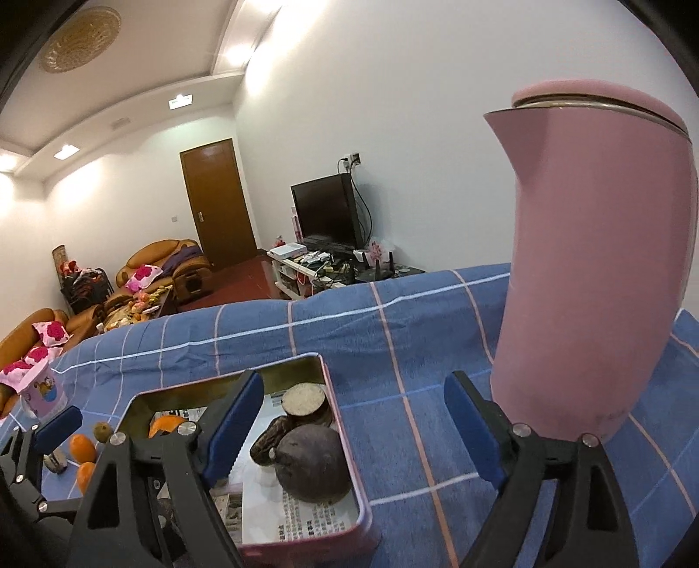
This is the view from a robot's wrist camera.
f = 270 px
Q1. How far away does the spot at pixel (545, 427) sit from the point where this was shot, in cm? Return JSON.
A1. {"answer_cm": 12.6}

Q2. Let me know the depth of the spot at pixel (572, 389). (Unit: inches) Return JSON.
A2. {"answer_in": 4.2}

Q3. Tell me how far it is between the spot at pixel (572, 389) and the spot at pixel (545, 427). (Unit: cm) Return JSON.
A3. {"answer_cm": 3.8}

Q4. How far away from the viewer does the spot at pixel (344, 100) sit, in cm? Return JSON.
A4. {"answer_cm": 128.3}

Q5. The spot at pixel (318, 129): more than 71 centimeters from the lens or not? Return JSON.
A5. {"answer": true}

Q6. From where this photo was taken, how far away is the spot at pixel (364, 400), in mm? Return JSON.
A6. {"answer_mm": 218}

